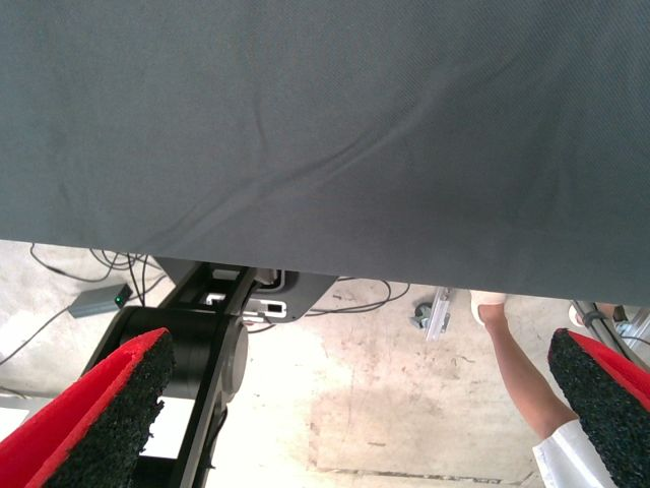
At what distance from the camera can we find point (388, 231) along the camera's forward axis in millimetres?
236

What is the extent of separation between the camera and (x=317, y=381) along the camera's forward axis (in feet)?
6.088

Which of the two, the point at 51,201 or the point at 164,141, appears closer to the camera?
the point at 164,141

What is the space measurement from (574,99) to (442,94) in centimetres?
6.4

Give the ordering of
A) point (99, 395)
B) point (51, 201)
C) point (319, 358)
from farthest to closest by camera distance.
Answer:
point (319, 358) → point (51, 201) → point (99, 395)

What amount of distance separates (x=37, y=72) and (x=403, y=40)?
178 millimetres

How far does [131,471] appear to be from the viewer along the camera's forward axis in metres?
0.079

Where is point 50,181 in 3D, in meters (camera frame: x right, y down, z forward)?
(-0.161, -0.040, 0.224)

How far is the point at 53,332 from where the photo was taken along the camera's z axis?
1719mm

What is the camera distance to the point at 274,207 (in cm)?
22.9

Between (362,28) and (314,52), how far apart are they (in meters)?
0.024

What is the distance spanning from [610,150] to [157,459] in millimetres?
472

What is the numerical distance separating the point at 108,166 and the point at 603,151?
267 millimetres

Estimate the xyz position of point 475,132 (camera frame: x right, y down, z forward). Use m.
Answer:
(0.075, -0.061, 0.199)

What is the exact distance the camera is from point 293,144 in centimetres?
20.7

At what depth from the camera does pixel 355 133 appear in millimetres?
202

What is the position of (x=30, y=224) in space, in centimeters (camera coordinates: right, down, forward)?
(-18.5, -1.7, 24.0)

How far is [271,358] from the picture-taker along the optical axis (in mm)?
1773

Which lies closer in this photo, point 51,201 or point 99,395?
point 99,395

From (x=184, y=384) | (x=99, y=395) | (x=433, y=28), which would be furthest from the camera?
(x=184, y=384)

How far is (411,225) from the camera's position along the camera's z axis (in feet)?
0.762

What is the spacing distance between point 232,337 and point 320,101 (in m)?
0.418

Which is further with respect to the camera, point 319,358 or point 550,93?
point 319,358
